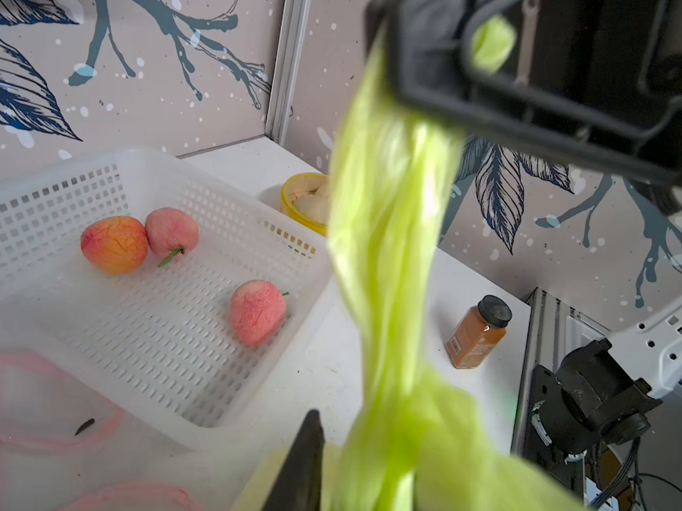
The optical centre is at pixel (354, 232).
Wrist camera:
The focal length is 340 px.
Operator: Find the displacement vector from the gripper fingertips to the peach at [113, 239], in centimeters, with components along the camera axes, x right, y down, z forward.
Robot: (-28.1, -4.0, 30.0)
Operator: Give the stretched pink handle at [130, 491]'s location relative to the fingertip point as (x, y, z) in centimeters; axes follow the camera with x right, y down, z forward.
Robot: (-18.9, 15.6, 19.0)
